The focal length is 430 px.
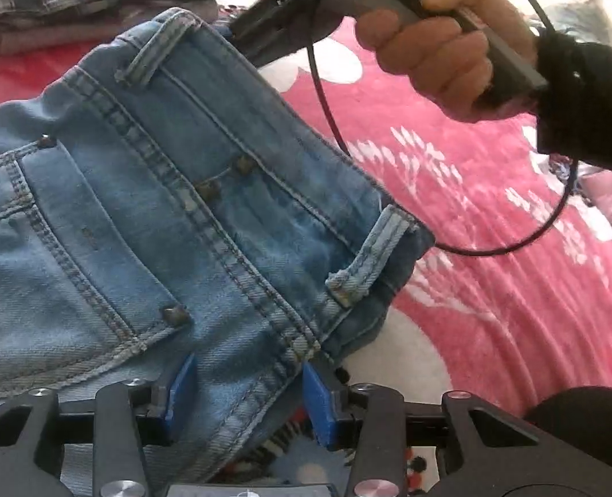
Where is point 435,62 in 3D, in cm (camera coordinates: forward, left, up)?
(18.6, -6.4, 8.9)

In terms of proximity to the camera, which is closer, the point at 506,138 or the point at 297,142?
the point at 297,142

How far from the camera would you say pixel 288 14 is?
0.208 metres

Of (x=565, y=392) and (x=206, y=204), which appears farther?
(x=565, y=392)

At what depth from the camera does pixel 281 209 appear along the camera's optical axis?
0.190 meters

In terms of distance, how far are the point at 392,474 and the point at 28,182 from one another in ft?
0.573

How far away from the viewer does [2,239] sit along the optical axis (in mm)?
139

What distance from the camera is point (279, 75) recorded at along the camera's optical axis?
0.365m

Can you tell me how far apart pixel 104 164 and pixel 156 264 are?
5.6 centimetres

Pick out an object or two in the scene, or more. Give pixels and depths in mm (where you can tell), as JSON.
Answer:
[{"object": "red flowered bedspread", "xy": [506, 291], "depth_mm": 313}, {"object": "black cable", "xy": [557, 216]}]

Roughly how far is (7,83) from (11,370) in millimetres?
246

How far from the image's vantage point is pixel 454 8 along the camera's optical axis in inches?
6.97

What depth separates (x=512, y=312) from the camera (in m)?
0.302

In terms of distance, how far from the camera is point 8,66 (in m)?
0.260

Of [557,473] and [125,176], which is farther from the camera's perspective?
[125,176]

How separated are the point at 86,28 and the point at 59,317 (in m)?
0.279

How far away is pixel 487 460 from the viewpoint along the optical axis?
67mm

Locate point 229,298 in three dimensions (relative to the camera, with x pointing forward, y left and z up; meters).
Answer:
(0.170, 0.030, -0.020)
